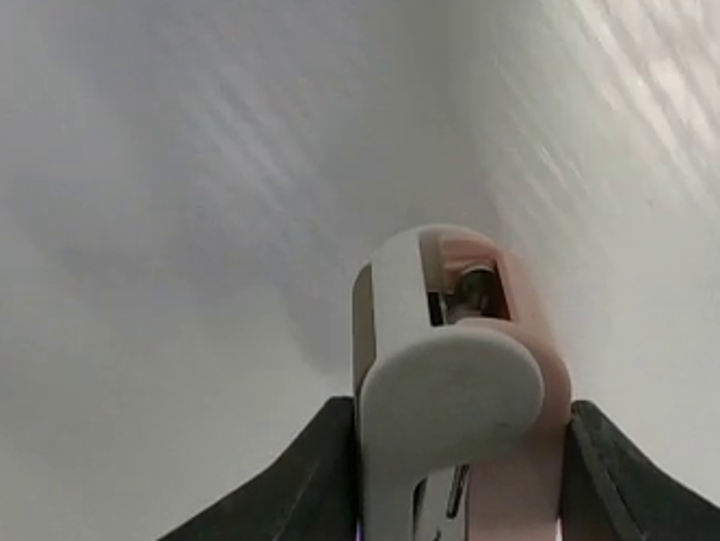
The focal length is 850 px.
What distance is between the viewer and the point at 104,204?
17.3 centimetres

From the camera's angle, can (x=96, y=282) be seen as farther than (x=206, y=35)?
Yes

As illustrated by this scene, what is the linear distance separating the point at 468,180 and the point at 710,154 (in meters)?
0.047

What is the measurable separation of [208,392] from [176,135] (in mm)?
60

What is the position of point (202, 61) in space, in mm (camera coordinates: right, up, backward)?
(-28, 37, -157)

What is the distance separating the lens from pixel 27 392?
0.648ft

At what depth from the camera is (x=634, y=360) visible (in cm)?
18.1

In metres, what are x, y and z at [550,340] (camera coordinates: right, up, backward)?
(0.028, -0.010, -0.124)

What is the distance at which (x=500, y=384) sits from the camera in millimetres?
120

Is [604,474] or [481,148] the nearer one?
[604,474]

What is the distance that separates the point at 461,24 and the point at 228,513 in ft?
0.310

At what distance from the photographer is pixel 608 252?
16.9cm

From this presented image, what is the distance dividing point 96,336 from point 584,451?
116 millimetres

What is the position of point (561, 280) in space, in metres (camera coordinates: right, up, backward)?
(0.042, -0.002, -0.173)

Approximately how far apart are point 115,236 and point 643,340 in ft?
0.365

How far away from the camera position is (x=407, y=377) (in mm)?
119

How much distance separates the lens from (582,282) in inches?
6.80

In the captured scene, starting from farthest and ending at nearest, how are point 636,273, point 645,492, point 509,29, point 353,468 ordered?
point 636,273
point 509,29
point 353,468
point 645,492

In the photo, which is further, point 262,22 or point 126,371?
point 126,371

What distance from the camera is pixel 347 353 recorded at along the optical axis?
7.33 inches

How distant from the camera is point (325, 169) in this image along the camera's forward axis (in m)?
0.165

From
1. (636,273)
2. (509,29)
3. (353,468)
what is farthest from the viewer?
(636,273)

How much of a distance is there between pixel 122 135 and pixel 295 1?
0.042 metres
